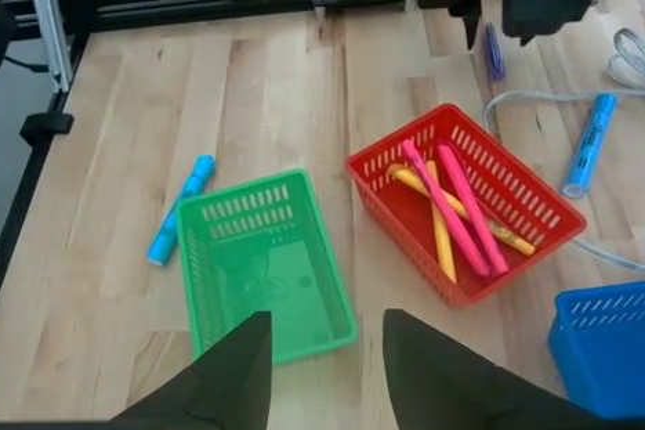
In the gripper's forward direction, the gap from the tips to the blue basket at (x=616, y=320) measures 19 centimetres.
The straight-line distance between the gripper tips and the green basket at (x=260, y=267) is 29 centimetres.
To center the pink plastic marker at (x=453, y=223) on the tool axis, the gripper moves 12 centimetres right and 5 centimetres down.
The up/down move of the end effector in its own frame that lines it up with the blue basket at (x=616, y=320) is 10 centimetres down.
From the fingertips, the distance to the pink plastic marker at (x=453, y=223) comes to 28 centimetres.
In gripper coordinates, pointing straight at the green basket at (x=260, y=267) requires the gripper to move down.
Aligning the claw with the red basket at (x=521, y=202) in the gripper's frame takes 18 centimetres right and 3 centimetres down.
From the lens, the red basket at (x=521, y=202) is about 36 centimetres away.
